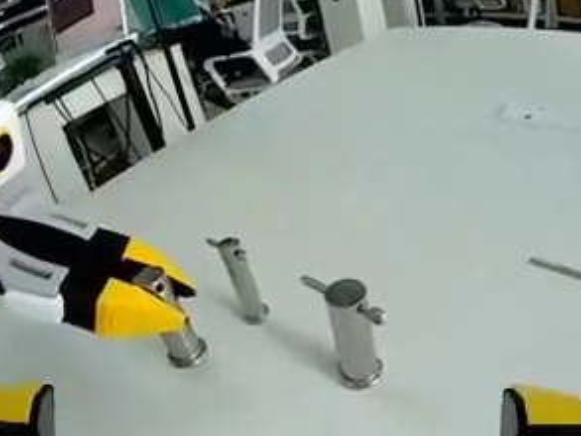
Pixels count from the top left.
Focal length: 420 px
* **camera range to point (157, 272):** 22 centimeters
* **point (328, 270) observed depth:** 31 centimeters
* **distant one of point (369, 355), point (330, 161):** point (330, 161)
* **point (306, 397) distance to camera:** 22 centimeters
* **3D dist point (369, 355) to point (72, 282):** 16 centimeters
* **3D dist point (306, 397) to point (139, 274):** 12 centimeters
* **point (72, 282) observed depth:** 19 centimeters
